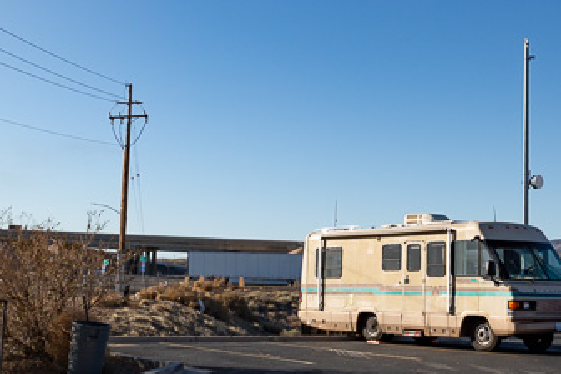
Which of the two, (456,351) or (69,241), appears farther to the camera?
(456,351)

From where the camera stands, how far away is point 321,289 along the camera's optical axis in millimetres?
24128

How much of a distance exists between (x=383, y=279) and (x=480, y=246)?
10.7 ft

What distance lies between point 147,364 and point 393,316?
843 cm

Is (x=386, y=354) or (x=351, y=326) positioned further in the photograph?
(x=351, y=326)

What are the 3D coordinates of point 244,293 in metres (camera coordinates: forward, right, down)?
(41.29, -1.59, 4.70)

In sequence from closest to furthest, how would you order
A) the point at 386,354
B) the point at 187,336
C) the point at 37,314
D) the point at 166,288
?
the point at 37,314, the point at 386,354, the point at 187,336, the point at 166,288

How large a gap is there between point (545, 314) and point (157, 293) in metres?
14.7

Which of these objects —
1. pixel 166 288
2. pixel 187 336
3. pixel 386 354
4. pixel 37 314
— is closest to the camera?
pixel 37 314

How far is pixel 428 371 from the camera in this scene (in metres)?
15.8

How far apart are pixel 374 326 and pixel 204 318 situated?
705 centimetres

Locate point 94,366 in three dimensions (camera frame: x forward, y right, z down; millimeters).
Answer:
(12966, -2589, 2495)

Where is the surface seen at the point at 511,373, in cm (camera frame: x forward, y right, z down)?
(1561, 386, 310)

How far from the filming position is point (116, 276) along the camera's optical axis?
1545cm

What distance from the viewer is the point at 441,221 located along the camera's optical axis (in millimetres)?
20914

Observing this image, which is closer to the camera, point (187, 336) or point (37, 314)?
point (37, 314)

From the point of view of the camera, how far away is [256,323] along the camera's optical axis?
1330 inches

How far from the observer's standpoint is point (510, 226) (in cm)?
1996

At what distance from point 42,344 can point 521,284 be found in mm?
9805

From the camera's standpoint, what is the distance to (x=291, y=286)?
60821mm

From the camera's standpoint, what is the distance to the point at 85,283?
577 inches

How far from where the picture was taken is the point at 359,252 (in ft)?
74.8

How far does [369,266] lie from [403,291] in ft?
4.18
